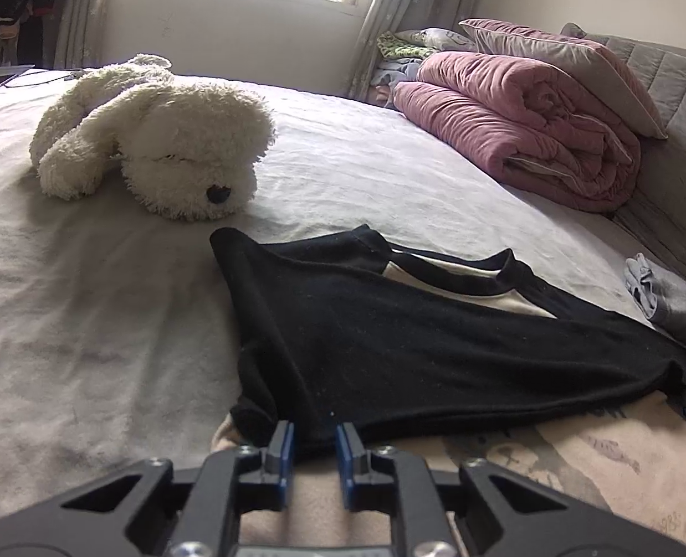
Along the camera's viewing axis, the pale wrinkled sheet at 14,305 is 177 millimeters out.
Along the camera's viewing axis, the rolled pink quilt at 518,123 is 835 millimeters out.
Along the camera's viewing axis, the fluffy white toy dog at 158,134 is 277 millimeters out.
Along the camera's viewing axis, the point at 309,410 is 168 millimeters out.
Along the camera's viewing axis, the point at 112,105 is 258 millimeters out.
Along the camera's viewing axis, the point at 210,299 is 233 millimeters out.
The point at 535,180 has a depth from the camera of 853 millimeters.
